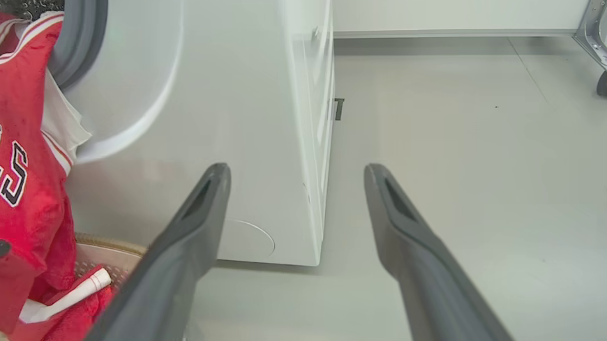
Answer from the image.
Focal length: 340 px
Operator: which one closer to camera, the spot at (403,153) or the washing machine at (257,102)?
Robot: the washing machine at (257,102)
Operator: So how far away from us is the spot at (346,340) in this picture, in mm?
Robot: 400 millimetres
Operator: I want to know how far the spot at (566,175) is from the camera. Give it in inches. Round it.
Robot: 22 inches
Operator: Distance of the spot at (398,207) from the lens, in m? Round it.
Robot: 0.09 metres
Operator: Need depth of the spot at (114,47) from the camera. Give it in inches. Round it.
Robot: 10 inches
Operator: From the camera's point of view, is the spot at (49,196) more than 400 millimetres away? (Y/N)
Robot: N
